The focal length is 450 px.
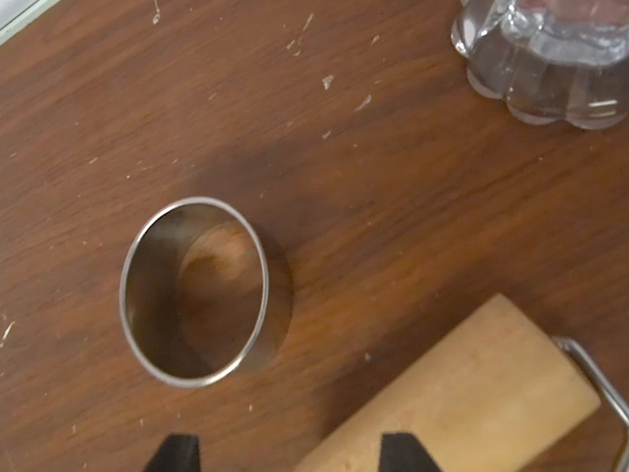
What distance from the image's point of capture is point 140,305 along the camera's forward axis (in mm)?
197

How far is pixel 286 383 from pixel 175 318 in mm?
62

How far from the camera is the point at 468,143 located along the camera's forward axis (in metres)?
0.197

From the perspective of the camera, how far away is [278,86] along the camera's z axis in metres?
0.231

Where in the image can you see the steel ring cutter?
(195, 291)

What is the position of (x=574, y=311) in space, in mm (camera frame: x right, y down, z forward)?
(92, 25, 175)

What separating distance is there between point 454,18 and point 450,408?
0.519 feet

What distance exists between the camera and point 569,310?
0.175m

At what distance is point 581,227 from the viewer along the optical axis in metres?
0.180

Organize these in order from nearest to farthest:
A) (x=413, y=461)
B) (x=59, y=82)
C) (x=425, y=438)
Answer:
(x=413, y=461) → (x=425, y=438) → (x=59, y=82)

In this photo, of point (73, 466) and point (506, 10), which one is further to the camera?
point (73, 466)

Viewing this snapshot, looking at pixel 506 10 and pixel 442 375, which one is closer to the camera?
pixel 442 375

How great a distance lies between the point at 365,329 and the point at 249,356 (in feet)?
0.164

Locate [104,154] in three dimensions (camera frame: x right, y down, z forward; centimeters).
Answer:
(-12.7, -4.6, 25.7)

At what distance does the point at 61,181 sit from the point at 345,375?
0.204 meters

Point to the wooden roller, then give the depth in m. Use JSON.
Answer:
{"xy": [459, 408], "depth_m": 0.146}

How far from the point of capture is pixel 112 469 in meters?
0.214

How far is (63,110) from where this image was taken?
27.6cm

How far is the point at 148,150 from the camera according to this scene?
9.75 inches
